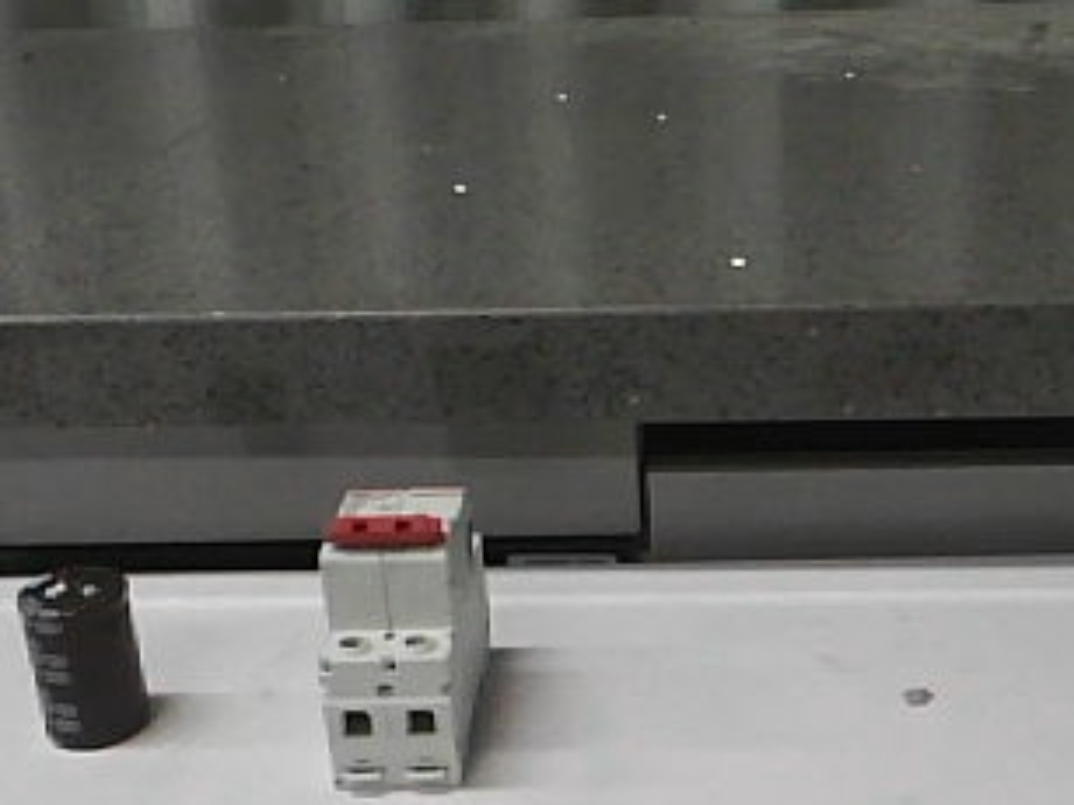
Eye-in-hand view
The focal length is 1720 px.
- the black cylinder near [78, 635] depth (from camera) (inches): 19.3
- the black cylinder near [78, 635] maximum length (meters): 0.053
